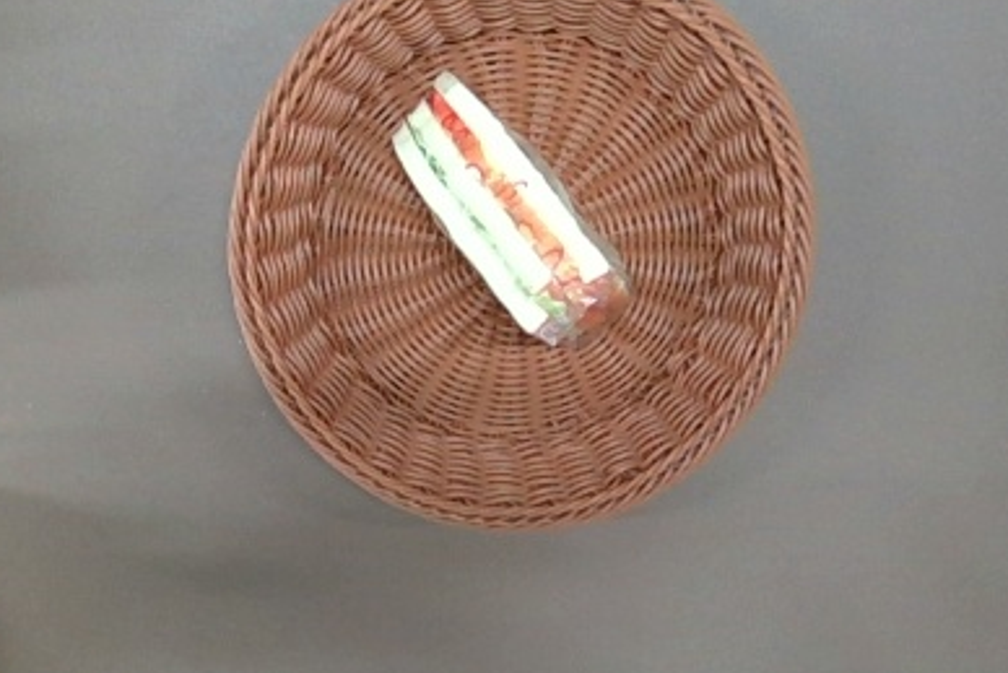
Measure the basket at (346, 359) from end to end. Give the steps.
Actual size ≈ 29.3 cm
Endpoints: (309, 444), (732, 22)
Size in pixels = sqrt((732 - 309)^2 + (444 - 22)^2) = 598 px
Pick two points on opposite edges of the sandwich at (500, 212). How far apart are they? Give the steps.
Actual size ≈ 5.2 cm
Endpoints: (458, 246), (550, 174)
Size in pixels = sqrt((550 - 458)^2 + (246 - 174)^2) = 117 px
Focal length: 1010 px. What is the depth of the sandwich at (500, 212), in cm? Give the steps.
Depth = focal length * actual size / size in pixels = 1010 * 5.2 / 117 = 44.9 cm
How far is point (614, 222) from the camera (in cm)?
53.8
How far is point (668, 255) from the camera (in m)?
0.545
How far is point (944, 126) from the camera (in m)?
0.539
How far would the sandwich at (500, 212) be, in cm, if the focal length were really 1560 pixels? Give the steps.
Depth = focal length * actual size / size in pixels = 1560 * 5.2 / 117 = 69.3 cm
